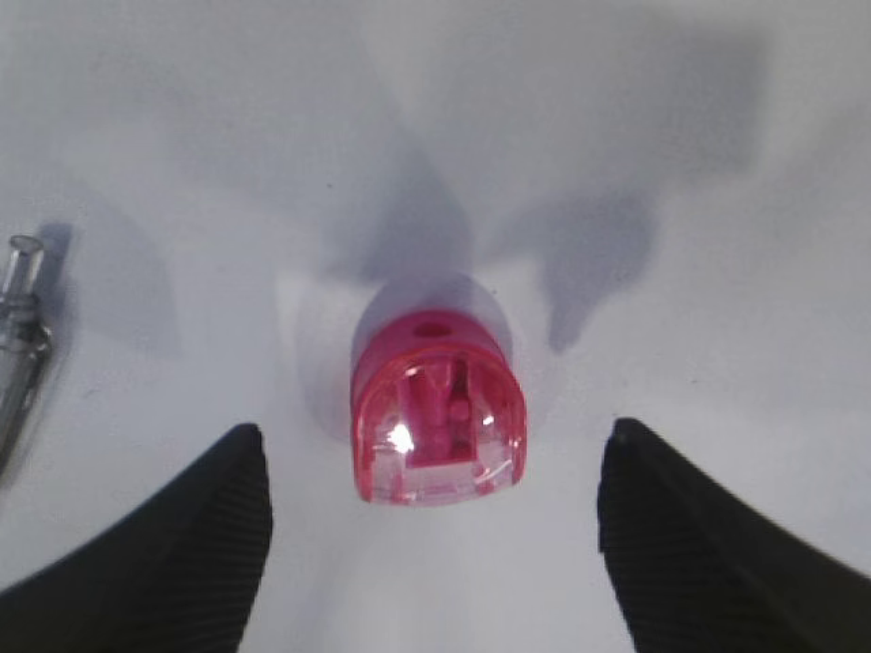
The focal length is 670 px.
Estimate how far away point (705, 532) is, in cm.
8.2
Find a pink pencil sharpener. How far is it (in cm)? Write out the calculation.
Location: (437, 397)
Edge pixels: (436, 310), (441, 503)
Apparent size = sqrt((441 - 436)^2 + (503 - 310)^2) = 193 px
True size ≈ 4.1 cm
Distance from the camera = focal length * true size / apparent size = 670 * 4.1 / 193 = 14.2 cm
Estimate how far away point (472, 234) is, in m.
0.139
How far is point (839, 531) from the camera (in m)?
0.181
